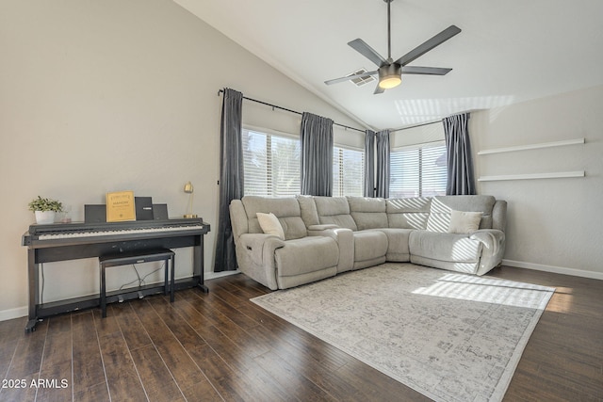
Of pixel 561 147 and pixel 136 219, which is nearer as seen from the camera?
pixel 136 219

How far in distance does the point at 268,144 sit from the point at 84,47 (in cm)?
238

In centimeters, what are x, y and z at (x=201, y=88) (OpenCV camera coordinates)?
(-133, -150, 361)

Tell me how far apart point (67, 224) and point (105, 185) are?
0.64 meters

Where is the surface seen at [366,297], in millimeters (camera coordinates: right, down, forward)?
(680, 1013, 2865)

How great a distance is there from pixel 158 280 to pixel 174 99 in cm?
223

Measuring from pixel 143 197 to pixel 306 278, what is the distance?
6.75 ft

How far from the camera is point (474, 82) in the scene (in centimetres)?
388

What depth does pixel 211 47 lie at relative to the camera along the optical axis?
12.2 feet

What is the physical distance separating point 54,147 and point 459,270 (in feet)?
16.2

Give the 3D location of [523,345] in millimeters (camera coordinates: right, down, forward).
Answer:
(1586, 1030, 1943)

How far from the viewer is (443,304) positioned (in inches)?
105

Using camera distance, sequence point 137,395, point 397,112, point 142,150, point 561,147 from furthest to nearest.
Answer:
point 397,112, point 561,147, point 142,150, point 137,395

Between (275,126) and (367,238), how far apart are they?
228 cm

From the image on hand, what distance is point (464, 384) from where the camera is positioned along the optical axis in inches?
60.4

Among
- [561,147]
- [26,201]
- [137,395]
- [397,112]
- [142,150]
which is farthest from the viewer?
[397,112]

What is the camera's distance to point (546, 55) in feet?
10.5

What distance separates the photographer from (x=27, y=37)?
2523 mm

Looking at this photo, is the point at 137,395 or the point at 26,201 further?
the point at 26,201

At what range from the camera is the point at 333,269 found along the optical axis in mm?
3484

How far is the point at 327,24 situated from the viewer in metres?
3.34

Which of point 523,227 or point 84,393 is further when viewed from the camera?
point 523,227

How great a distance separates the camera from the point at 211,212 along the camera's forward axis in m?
3.68
